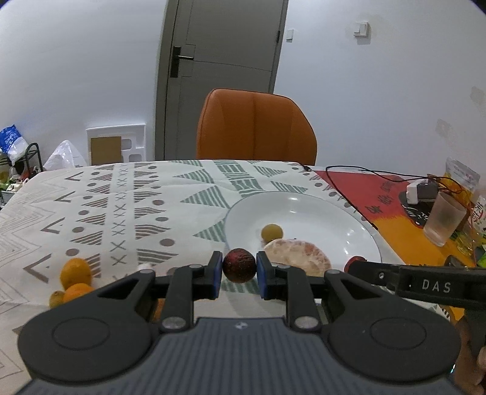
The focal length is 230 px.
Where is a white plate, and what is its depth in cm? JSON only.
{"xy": [349, 222], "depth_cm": 31.1}
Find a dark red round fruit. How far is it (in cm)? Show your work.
Location: (239, 265)
Opposite edges: (239, 248), (239, 283)
Size in pixels = 283 - 248 = 35 px
True size ≈ 2.2 cm
Depth = focal length * true size / size in pixels = 230 * 2.2 / 35 = 14.5 cm
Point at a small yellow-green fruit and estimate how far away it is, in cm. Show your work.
Location: (272, 232)
Opposite edges: (260, 236), (281, 228)
Size in pixels = sqrt((281 - 260)^2 + (236 - 228)^2) = 22 px
True size ≈ 2.9 cm
Depth = focal length * true size / size in pixels = 230 * 2.9 / 22 = 30.3 cm
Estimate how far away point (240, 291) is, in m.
0.23
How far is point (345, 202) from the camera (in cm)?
40.6
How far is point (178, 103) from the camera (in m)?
1.46
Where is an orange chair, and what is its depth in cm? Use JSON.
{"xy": [257, 126], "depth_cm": 79.1}
